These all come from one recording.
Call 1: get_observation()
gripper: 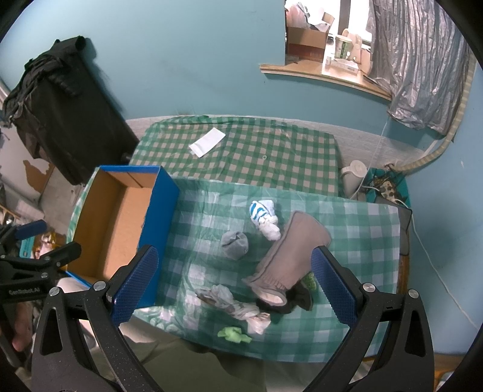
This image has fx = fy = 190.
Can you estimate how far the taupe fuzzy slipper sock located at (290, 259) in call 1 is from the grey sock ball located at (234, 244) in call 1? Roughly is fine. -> ~109 mm
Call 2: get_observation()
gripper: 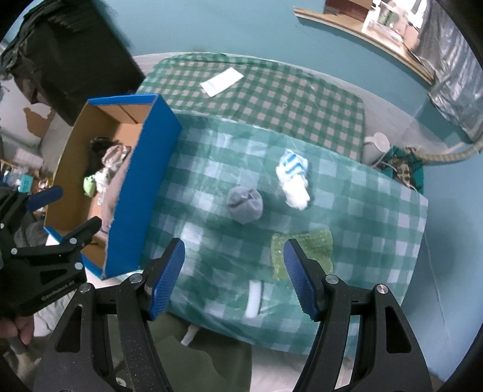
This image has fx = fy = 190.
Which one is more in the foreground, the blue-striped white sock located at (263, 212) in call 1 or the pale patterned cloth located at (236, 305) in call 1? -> The pale patterned cloth
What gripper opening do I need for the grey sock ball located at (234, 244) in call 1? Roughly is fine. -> ~53 mm
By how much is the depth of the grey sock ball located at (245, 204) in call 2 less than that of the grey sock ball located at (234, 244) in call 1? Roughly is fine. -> 80 mm
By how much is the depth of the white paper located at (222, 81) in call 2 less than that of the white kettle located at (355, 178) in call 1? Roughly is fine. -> 152 mm
